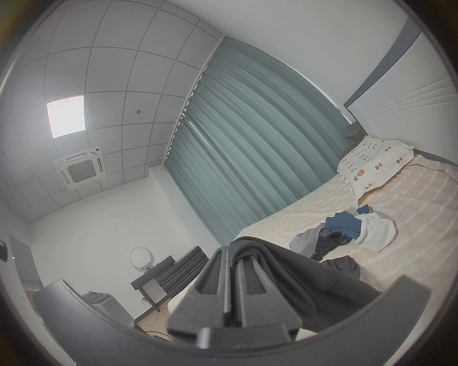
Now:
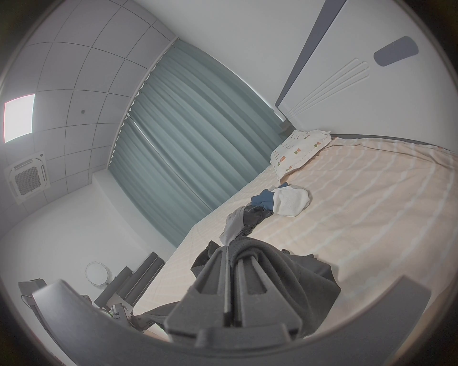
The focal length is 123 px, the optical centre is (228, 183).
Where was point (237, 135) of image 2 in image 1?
[299, 138]
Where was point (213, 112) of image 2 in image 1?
[272, 112]
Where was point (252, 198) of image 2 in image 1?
[328, 219]
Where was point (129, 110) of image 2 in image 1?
[184, 110]
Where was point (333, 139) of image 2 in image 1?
[415, 155]
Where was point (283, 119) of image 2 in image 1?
[352, 121]
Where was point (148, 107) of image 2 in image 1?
[203, 107]
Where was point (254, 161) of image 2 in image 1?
[316, 165]
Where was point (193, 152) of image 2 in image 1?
[250, 153]
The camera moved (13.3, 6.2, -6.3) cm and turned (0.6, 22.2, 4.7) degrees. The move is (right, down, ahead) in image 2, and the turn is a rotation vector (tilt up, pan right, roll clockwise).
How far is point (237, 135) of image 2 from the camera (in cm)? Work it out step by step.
Match in image 1: (299, 138)
Lens distortion: too large to triangulate
Estimated depth ≈ 161.4 cm
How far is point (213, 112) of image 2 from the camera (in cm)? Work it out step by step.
Match in image 1: (272, 112)
Lens distortion: too large to triangulate
Estimated depth ≈ 156.6 cm
